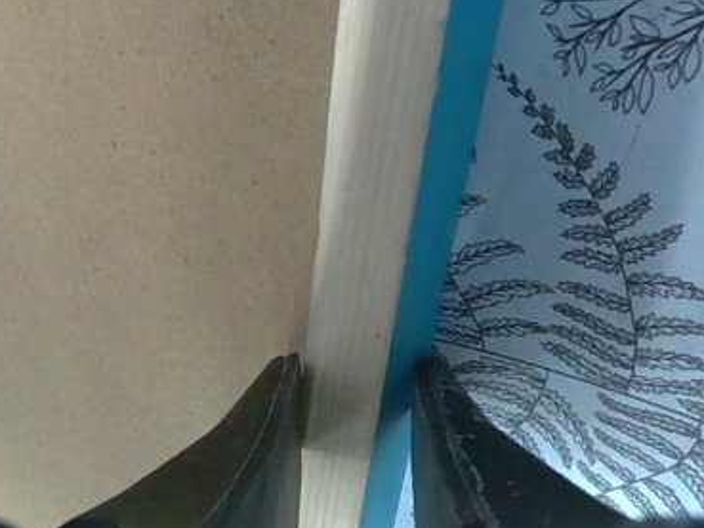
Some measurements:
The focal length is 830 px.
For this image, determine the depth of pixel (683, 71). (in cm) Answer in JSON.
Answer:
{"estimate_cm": 10.6}
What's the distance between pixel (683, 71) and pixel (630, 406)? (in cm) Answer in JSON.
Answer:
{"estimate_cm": 5.5}
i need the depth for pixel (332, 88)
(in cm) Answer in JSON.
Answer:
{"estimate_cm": 12.3}
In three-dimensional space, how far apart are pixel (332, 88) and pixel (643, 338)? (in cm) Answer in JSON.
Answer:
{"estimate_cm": 6.1}
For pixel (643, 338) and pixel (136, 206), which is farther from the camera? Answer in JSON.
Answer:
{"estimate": "pixel (136, 206)"}
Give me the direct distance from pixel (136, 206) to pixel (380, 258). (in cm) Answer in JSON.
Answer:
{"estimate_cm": 5.3}
